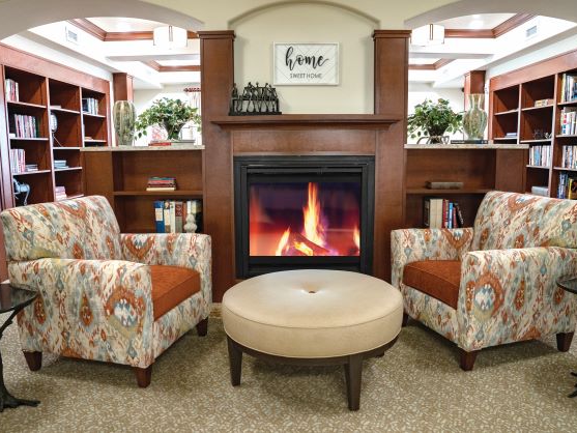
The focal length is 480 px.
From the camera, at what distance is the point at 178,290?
2608mm

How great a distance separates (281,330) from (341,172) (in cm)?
183

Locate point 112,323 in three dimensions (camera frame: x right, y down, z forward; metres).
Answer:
(-0.83, 0.51, 2.29)

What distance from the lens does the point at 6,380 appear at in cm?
246

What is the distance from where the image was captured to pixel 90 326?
7.67 ft

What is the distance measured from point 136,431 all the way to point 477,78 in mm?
6700

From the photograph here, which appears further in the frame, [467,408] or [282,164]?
[282,164]

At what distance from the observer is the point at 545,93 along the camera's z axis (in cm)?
599

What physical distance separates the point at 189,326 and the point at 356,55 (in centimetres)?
229

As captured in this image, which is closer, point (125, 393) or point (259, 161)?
point (125, 393)

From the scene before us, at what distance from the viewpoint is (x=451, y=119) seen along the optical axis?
3.61 m

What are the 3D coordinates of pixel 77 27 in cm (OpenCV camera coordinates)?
(-241, -216, 554)

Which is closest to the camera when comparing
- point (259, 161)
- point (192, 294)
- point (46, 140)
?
point (192, 294)

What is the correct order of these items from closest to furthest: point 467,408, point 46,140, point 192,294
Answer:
point 467,408
point 192,294
point 46,140

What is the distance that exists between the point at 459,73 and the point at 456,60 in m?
0.20

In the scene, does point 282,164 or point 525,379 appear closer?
point 525,379

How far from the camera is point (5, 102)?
14.8ft

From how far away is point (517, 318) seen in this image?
2.48m

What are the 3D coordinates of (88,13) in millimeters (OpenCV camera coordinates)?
(-1542, -1563, 3737)

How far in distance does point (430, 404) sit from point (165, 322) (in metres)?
1.34

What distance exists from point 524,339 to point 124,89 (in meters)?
6.36

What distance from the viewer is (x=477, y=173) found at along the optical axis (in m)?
3.86

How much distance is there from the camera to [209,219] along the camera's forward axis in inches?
145
